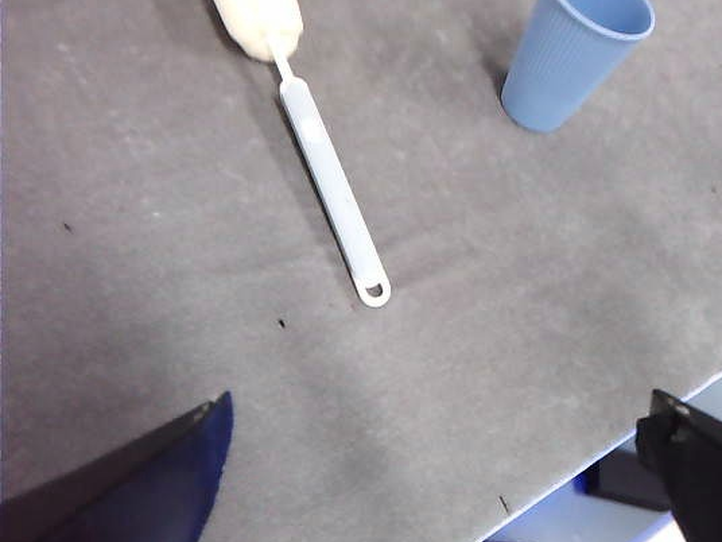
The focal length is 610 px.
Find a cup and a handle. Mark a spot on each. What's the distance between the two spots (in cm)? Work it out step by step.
Cup: pixel (612, 18), depth ≈ 46.3 cm
Handle: pixel (340, 201), depth ≈ 37.3 cm
Offset in the image plane ≈ 24.3 cm
Depth offset = 46.3 - 37.3 = 9.0 cm
Straight-line distance = √(offset in the image plane² + depth offset²) = √(24.3² + 9.0²) = 25.9 cm
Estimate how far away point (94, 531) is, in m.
0.087
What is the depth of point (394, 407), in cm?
33.9
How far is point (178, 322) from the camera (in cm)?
32.0
